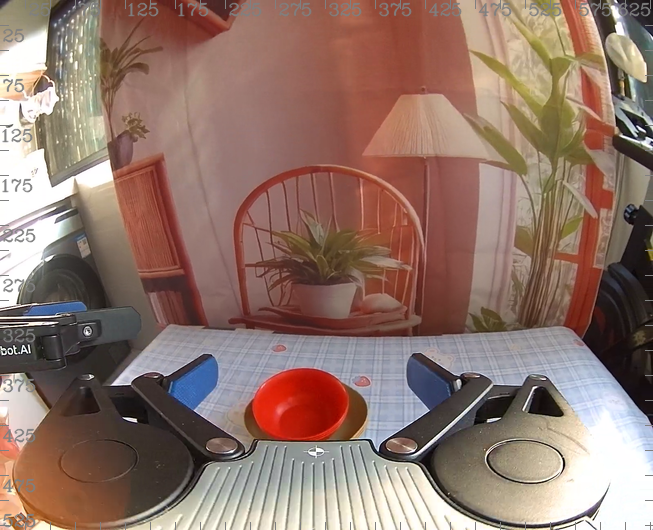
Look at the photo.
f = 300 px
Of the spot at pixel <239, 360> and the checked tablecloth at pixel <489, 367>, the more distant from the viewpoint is the spot at pixel <239, 360>.
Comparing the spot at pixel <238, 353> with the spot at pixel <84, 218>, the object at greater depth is the spot at pixel <84, 218>.
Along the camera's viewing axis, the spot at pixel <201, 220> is 0.66 meters out.
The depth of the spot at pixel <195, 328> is 0.70 meters.
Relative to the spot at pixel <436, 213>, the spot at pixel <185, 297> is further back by 0.21 meters.
